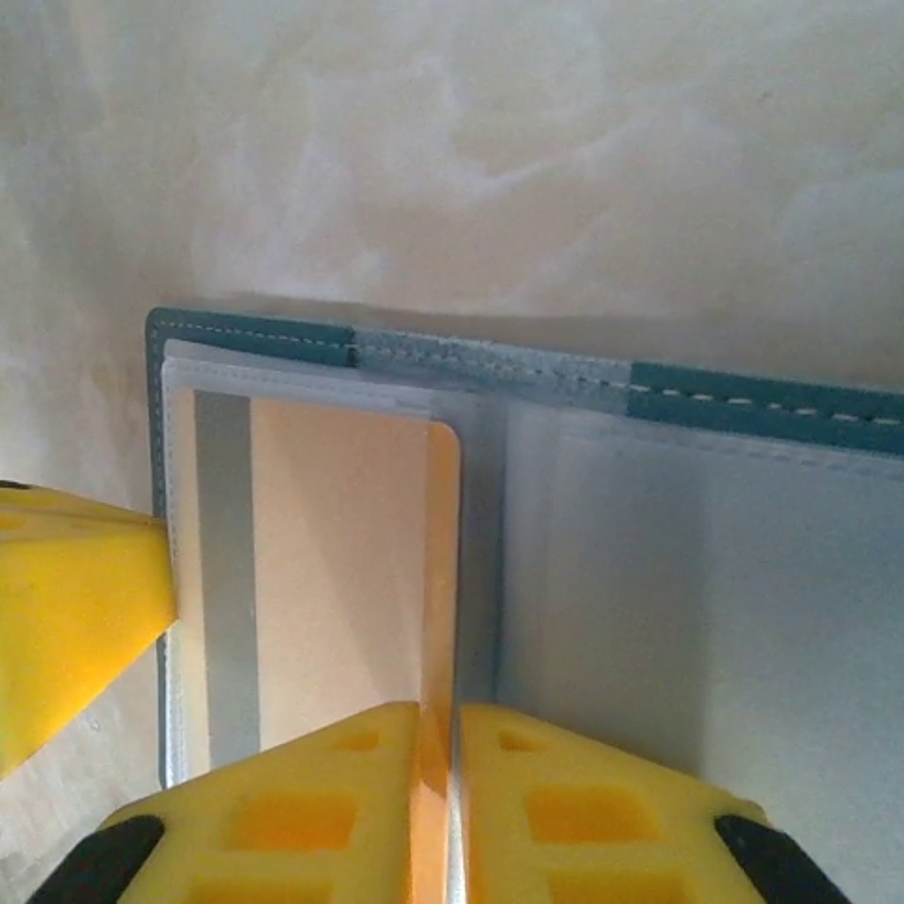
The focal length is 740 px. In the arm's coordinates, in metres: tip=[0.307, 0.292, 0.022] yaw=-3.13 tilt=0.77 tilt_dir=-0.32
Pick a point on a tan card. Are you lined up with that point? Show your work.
Tan card: pixel (334, 565)
Where the gripper would land, going straight down: (494, 706)
Error right in the picture: about -0.020 m
Error up in the picture: about 0.018 m
Picture right, in the arm's axes = (cos(yaw), sin(yaw)) = (cos(-3.13), sin(-3.13)) = (-1.000, -0.012)
Picture up, in the arm's axes = (-sin(yaw), cos(yaw)) = (0.012, -1.000)
Move = error right * picture right + error up * picture up = -0.020 * (-1.000, -0.012) + 0.018 * (0.012, -1.000) = (0.020, -0.018) m
New position = tip + move = (0.307, 0.292) + (0.020, -0.018) = (0.327, 0.274) m
Distance to move = sqrt(0.020^2 + (-0.018)^2) = 0.027 m
Lined up (within 0.02 m)? 0.027 >= 0.02, so no
